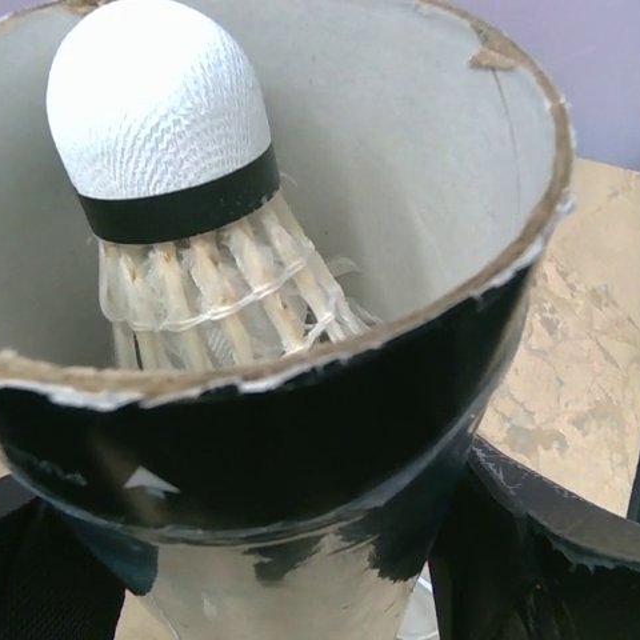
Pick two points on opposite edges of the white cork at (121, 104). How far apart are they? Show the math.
Physical size ≈ 3.2 cm
Opposite edges: (51, 128), (248, 62)
Size in the image = √((248 − 51)² + (128 − 62)²) = 208 px
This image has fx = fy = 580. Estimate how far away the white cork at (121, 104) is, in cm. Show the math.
Distance from the camera = focal length × physical size ÷ size in the image = 580 × 3.2 ÷ 208 = 8.9 cm
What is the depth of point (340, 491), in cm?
6.2
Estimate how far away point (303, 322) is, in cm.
9.9
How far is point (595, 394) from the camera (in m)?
0.48
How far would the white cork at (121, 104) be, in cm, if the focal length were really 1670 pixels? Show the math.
Distance from the camera = focal length × physical size ÷ size in the image = 1670 × 3.2 ÷ 208 = 25.7 cm
